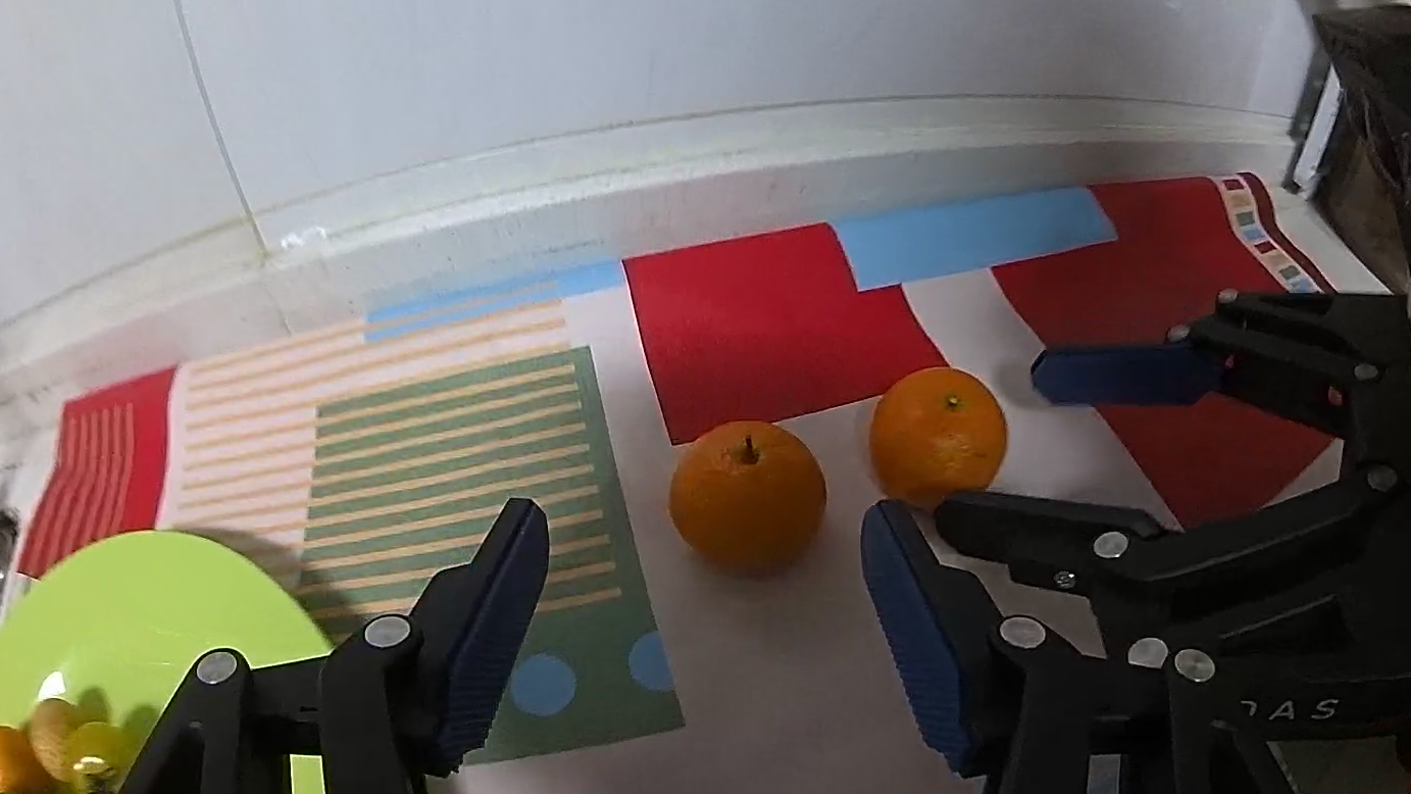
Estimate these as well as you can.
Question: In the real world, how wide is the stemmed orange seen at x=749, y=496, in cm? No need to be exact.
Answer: 4 cm

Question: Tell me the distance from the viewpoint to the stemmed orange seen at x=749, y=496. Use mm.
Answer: 147 mm

